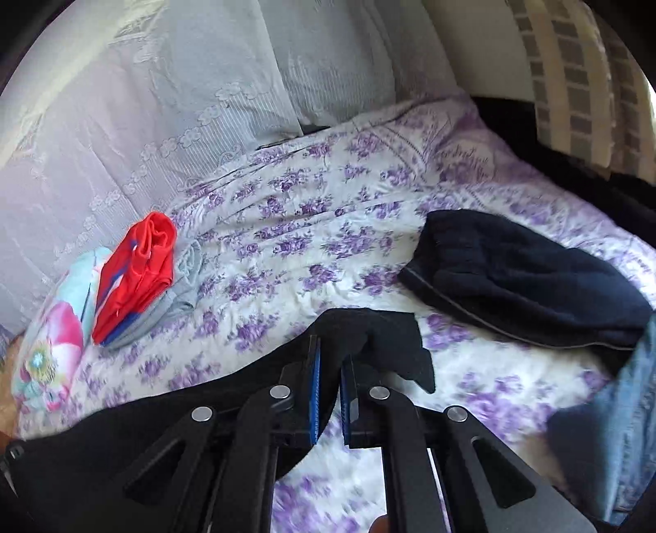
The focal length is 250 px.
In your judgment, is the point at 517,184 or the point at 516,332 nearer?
the point at 516,332

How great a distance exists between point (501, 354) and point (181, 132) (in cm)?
63.1

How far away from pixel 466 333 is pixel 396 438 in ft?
0.585

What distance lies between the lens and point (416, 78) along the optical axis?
449mm

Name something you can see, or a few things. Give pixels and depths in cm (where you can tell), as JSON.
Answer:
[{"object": "white lace curtain", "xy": [143, 103]}, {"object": "dark navy garment", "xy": [512, 279], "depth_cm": 19.0}]

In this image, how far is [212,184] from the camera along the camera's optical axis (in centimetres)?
46.0

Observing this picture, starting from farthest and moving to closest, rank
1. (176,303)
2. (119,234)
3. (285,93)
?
(119,234) → (285,93) → (176,303)

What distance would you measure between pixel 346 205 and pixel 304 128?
229 mm

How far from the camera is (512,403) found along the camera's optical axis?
0.137 meters

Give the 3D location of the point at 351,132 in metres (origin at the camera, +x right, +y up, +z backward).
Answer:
(0.047, 0.302, -0.454)

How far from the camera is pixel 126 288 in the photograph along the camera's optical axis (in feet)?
0.894

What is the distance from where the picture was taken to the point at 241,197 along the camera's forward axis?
0.435 m

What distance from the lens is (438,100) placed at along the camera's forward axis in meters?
0.454

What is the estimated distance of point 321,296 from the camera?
0.954 ft

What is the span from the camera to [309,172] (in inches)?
16.78

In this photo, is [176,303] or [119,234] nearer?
[176,303]

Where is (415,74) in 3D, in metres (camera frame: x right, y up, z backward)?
(0.214, 0.509, -0.441)

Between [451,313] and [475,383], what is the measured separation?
0.073 metres
